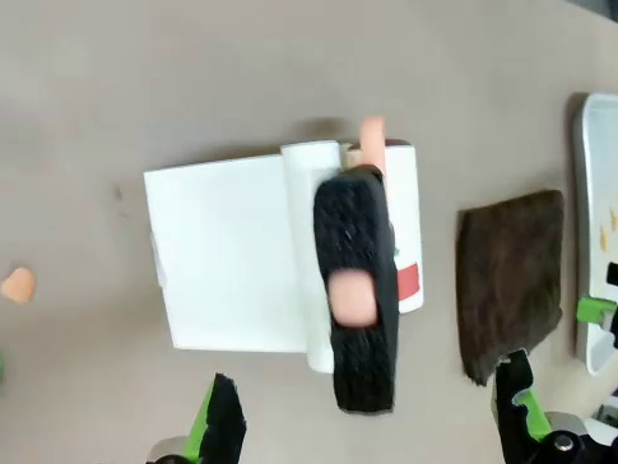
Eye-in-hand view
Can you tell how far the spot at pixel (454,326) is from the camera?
15.3 inches.
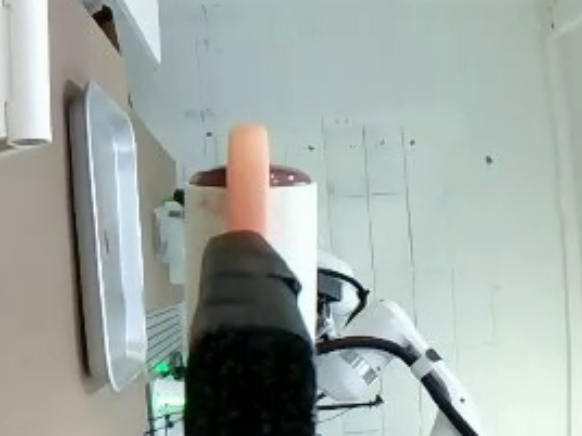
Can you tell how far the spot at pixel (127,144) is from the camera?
44.0 inches.
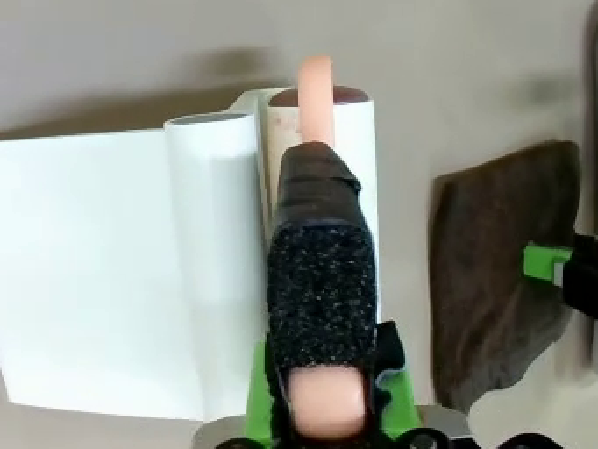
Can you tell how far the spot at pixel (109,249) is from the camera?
7.8 inches.
